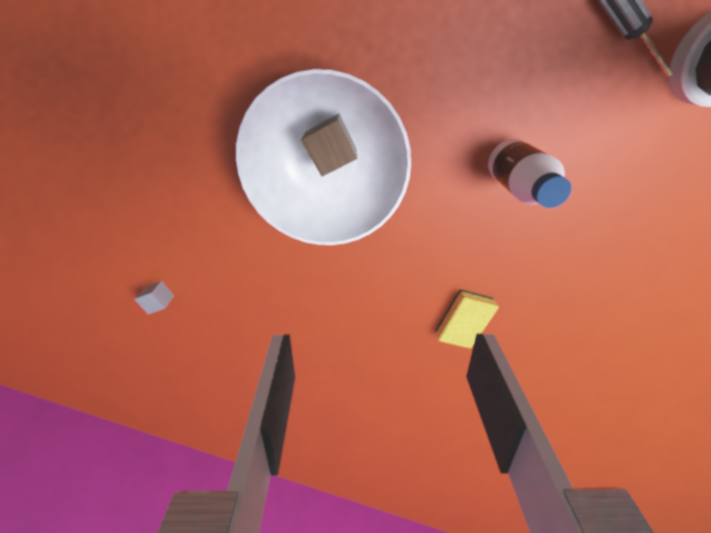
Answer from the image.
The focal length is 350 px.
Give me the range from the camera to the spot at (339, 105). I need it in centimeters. 35.9 cm
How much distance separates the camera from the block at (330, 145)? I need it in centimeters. 34.6 cm
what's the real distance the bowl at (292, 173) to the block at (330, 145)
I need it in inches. 3.0 in
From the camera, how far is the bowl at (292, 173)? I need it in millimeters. 404 mm
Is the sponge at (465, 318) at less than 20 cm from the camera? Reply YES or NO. NO
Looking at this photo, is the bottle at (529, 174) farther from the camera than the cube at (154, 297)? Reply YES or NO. NO
